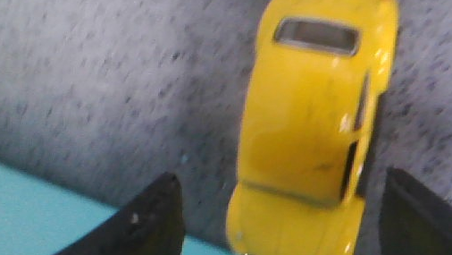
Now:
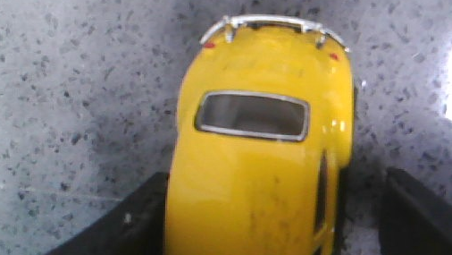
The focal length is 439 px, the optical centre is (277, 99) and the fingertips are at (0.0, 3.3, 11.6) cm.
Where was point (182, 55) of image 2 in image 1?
out of view
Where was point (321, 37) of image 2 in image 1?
out of view
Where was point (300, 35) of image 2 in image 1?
out of view
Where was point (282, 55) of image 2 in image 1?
out of view
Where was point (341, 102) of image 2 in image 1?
[386, 36]
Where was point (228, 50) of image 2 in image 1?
out of view
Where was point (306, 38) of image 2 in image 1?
out of view
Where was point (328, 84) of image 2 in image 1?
[377, 21]
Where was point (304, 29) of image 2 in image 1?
out of view
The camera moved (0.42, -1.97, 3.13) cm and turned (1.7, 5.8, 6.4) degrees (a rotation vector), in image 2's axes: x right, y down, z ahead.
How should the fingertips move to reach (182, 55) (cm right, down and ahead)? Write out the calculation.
In image 1: out of view, so can't triangulate
Depth by eye ≈ 12.8 cm
Right of the camera = (x - centre x) * depth / focal length = (182 - 277) * 12.8 / 439 = -2.8 cm
Down from the camera = (y - centre y) * depth / focal length = (55 - 99) * 12.8 / 439 = -1.3 cm
From the fingertips = (right, down, depth) - fingertips = (-2.8, -1.3, 12.8) - (0.0, 3.3, 11.6) = (-2.8, -4.6, 1.2) cm
Between the fingers? no
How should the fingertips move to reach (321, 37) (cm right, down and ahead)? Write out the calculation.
In image 1: out of view, so can't triangulate
Depth by eye ≈ 10.6 cm
Right of the camera = (x - centre x) * depth / focal length = (321 - 277) * 10.6 / 439 = 1.1 cm
Down from the camera = (y - centre y) * depth / focal length = (37 - 99) * 10.6 / 439 = -1.5 cm
From the fingertips = (right, down, depth) - fingertips = (1.1, -1.5, 10.6) - (0.0, 3.3, 11.6) = (1.1, -4.8, -1.0) cm
Between the fingers? no
